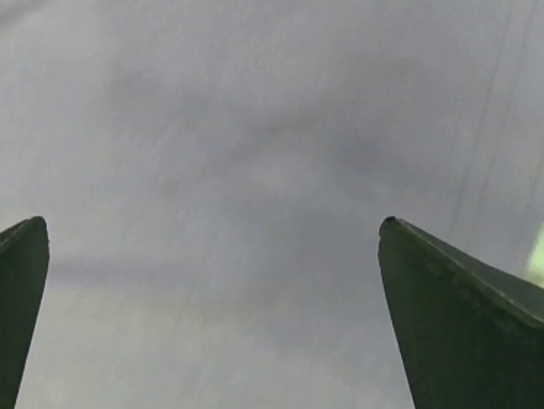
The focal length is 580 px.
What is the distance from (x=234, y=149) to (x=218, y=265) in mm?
48

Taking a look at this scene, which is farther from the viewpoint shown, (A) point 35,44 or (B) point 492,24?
(A) point 35,44

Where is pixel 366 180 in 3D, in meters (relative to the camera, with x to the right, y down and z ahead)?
(0.034, -0.009, 0.215)

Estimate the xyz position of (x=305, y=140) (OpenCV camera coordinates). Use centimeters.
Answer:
(1.2, -2.4, 21.6)

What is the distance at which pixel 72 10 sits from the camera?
0.723 ft

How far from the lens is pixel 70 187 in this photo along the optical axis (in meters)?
0.24

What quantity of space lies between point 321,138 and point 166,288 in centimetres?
9.2

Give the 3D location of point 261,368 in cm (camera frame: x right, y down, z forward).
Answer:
(-0.5, 6.8, 24.4)

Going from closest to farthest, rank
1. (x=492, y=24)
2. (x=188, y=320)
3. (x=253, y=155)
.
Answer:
(x=492, y=24) < (x=253, y=155) < (x=188, y=320)

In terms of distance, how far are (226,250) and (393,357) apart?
7.6 centimetres

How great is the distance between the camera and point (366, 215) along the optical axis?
21.9 cm

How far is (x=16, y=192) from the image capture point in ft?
0.81

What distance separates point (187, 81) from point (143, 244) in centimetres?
7.2

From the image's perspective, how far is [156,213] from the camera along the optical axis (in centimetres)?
23.6

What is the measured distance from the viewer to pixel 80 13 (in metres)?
0.22

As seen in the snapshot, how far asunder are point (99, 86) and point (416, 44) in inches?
4.84

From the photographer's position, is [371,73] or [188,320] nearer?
[371,73]

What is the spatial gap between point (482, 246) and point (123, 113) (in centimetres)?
14.5

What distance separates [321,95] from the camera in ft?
0.69

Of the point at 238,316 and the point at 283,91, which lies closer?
the point at 283,91

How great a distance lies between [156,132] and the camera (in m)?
0.23

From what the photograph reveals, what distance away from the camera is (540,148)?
0.20 meters

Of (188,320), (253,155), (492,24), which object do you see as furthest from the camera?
(188,320)
